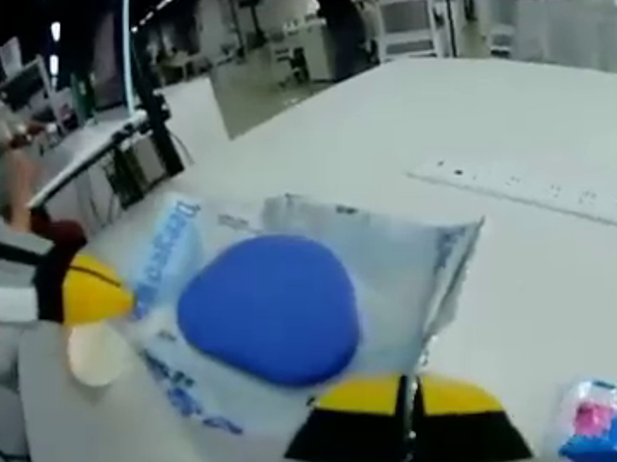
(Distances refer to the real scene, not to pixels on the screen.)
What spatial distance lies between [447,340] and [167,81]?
5.96m

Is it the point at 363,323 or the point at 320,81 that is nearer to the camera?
the point at 363,323

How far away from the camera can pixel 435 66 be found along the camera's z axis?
0.83 m

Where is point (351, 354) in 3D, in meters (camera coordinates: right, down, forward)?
(0.015, 0.049, 0.136)

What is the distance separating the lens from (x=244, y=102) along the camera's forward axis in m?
4.36

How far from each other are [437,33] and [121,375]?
9.389 feet

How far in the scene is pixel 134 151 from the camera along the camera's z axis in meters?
1.96

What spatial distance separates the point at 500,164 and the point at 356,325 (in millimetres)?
344

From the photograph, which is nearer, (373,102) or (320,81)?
(373,102)

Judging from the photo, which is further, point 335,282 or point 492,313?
point 492,313

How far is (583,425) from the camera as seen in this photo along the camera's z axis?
0.471 ft

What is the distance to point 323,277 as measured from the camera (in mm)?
164

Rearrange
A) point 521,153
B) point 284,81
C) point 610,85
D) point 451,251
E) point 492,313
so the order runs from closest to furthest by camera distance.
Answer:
point 451,251, point 492,313, point 521,153, point 610,85, point 284,81

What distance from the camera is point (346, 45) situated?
3.31 meters

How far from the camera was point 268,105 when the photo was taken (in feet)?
12.74

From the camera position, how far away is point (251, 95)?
4.60 meters

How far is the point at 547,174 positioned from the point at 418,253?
0.30 metres

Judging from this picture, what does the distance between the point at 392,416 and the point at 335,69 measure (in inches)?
151.01

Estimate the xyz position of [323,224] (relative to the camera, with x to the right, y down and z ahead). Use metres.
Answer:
(0.008, -0.004, 0.189)

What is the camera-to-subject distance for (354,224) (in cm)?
17.9

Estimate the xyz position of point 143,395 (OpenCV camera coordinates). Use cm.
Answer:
(-16.0, 14.7, 28.2)

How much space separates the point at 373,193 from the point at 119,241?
423mm

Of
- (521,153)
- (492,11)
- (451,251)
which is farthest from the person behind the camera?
(492,11)
